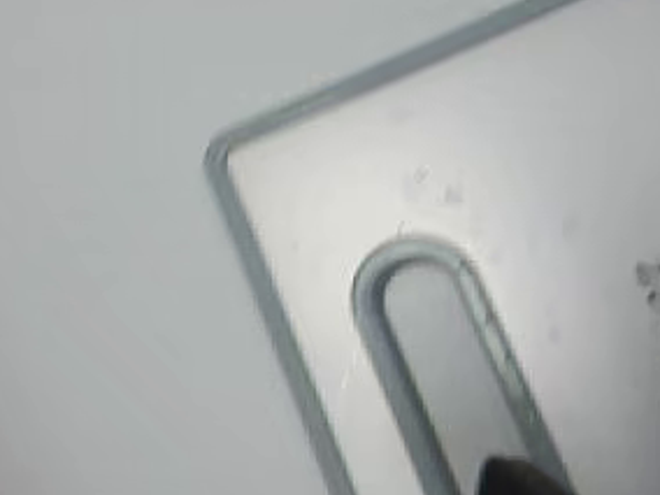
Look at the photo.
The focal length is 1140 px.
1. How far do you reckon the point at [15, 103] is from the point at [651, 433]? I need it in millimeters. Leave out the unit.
236
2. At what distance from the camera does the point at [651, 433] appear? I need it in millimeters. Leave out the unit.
335
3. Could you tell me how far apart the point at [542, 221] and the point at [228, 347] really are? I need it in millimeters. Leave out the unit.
105
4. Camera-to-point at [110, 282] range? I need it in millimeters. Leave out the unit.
382
